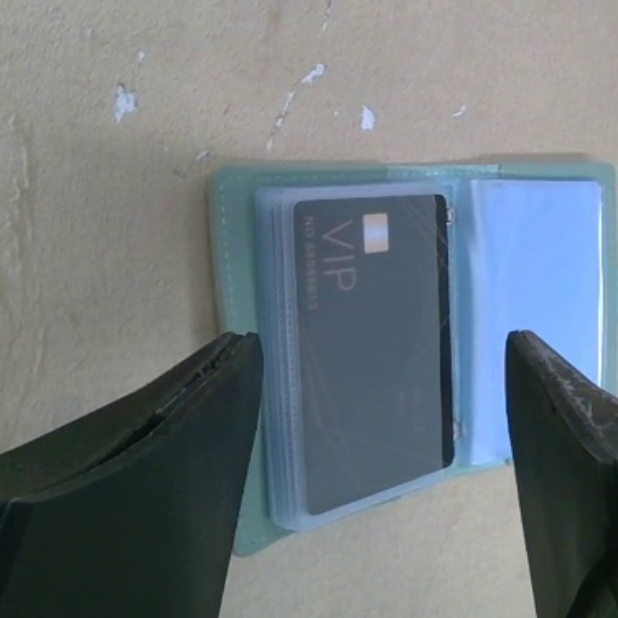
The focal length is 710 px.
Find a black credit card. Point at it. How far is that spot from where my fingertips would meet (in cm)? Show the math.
Where the fingertips would meet: pixel (380, 349), depth ≈ 14.8 cm
Black credit card: pixel (369, 239), depth ≈ 20.1 cm
Forward = object depth - fingertip depth = 20.1 - 14.8 = 5.3 cm
Right of the fingertips ≈ -0.6 cm
Down from the fingertips ≈ -2.2 cm
Straight-line distance = √(forward² + right² + down²) = √(5.3² + (-0.6)² + (-2.2)²) = 5.8 cm
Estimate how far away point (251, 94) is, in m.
0.19
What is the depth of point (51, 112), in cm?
16.4
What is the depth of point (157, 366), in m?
0.18
